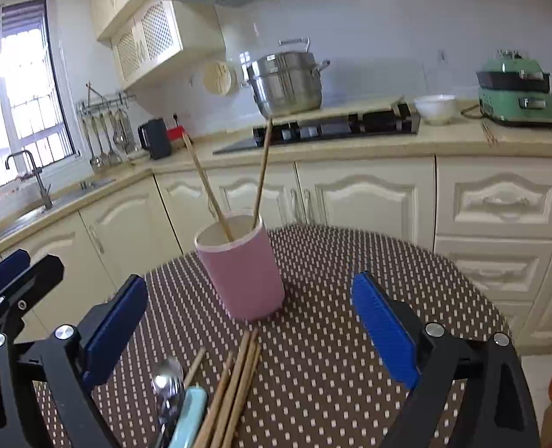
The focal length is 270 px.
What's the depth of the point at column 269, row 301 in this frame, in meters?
Roughly 0.313 meters
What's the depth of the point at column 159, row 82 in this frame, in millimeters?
Roughly 1651 millimeters
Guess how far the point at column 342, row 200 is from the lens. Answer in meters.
Roughly 0.763 meters
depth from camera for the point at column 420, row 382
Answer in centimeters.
Roughly 5.3 centimeters
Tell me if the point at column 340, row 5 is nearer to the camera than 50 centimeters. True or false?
False
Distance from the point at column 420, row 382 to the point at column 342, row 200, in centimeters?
Roughly 73.5 centimeters
